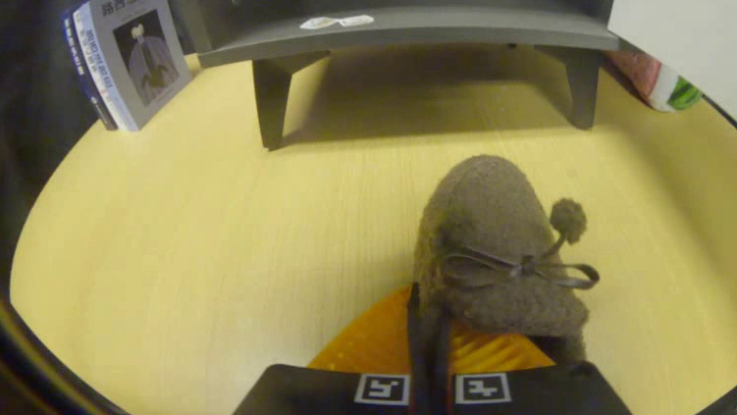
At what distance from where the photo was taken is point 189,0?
0.492 feet

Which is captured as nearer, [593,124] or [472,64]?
[593,124]

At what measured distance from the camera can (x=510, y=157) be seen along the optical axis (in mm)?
265

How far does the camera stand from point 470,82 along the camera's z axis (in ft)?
1.151

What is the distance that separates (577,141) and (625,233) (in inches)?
4.89

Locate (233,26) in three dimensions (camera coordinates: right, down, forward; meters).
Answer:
(-0.124, -0.163, 0.212)

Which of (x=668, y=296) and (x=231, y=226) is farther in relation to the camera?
(x=231, y=226)

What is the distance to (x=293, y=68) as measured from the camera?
25.8 cm

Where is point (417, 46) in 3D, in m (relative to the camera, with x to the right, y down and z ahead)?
(0.066, -0.282, 0.432)

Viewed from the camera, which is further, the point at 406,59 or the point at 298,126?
the point at 406,59

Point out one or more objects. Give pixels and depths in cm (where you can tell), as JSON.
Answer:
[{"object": "book", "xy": [127, 51]}, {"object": "small pompom", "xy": [568, 218]}, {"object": "small white sticker", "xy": [327, 22], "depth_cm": 21.2}, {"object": "yellow wooden floor", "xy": [190, 241], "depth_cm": 25.2}, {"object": "brown fuzzy shoe", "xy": [496, 247]}]

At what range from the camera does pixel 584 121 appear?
0.889ft

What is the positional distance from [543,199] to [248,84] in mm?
417

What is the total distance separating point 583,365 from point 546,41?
0.248 metres

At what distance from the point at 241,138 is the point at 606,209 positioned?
1.211 ft

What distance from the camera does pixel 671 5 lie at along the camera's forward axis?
9.8 centimetres

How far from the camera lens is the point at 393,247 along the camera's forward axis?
0.227 meters

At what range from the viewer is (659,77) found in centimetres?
24.8
